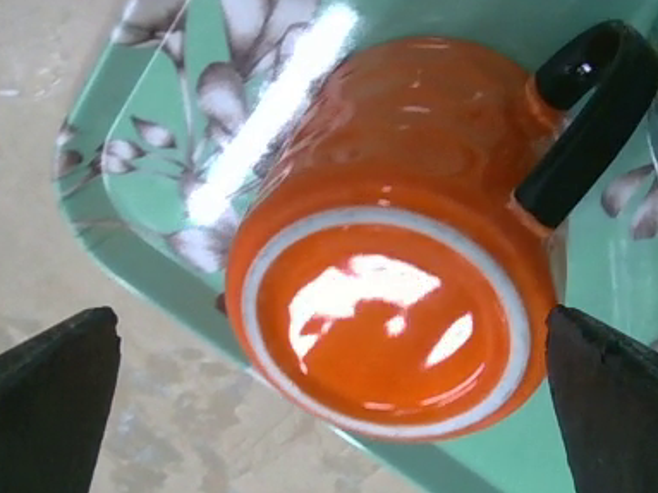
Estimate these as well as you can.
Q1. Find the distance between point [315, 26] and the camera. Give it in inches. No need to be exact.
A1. 9 inches

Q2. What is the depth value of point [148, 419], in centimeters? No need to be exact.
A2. 36 centimeters

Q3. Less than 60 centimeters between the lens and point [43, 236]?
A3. yep

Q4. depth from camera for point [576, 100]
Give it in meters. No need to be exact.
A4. 0.19 meters

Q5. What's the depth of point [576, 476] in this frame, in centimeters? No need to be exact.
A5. 13 centimeters

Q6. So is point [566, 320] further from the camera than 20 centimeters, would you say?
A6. nope

